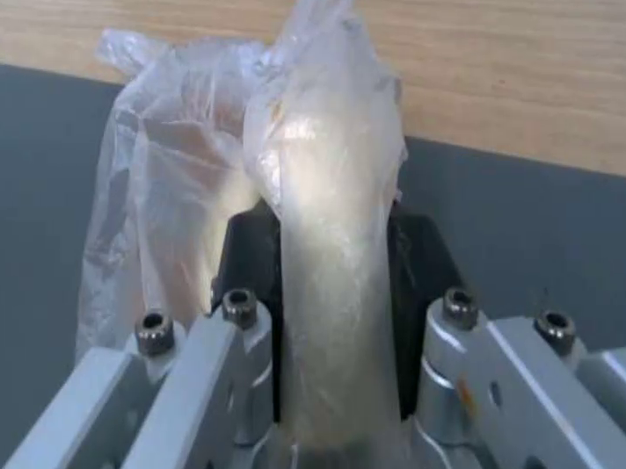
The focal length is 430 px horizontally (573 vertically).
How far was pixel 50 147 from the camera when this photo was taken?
0.586 ft

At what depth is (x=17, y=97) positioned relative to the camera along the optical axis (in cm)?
19.8

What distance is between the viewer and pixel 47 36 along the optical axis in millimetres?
227

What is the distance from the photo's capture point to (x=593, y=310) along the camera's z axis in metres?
0.140

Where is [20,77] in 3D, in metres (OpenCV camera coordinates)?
(-0.150, -0.060, 0.206)

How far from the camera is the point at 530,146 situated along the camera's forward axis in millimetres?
180

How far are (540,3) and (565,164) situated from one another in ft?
0.346

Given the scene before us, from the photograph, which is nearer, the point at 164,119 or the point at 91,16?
the point at 164,119

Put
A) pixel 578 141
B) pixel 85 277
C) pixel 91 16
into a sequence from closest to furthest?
pixel 85 277
pixel 578 141
pixel 91 16

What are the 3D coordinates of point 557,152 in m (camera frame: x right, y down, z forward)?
(0.100, -0.025, 0.178)

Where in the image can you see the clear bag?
(322, 144)

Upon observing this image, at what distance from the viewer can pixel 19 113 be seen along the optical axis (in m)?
0.191

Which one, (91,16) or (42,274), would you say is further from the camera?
(91,16)

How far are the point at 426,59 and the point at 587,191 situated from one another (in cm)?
8.5

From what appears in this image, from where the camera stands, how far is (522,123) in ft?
0.614

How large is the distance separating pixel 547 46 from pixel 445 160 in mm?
93

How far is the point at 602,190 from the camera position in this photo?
0.167 meters

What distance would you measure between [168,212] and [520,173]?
5.29 inches
